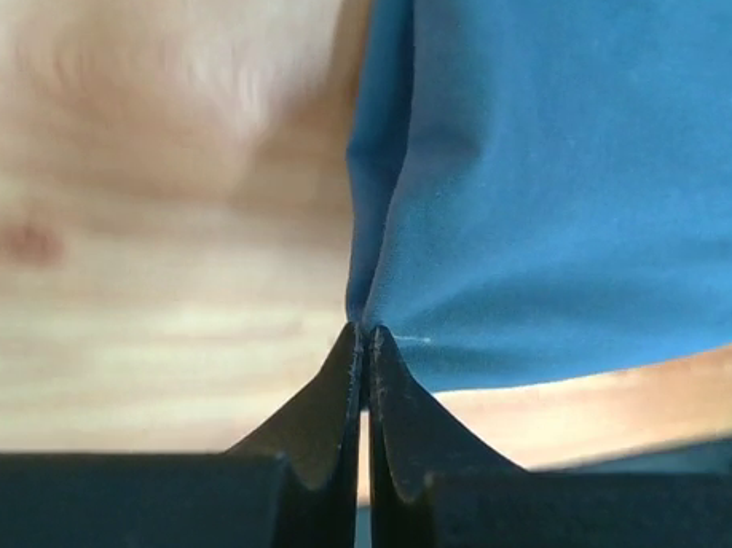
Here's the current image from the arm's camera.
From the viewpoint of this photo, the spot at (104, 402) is 19.0 centimetres away.
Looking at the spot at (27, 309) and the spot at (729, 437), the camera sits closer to the spot at (27, 309).
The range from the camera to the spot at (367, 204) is 17.4 centimetres.
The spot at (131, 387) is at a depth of 19.2 centimetres.
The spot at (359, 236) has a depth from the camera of 17.2 centimetres.
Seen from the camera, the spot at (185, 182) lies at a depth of 16.8 centimetres.
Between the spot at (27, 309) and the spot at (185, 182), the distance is 5.4 centimetres.
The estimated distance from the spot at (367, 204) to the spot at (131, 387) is 9.2 centimetres.
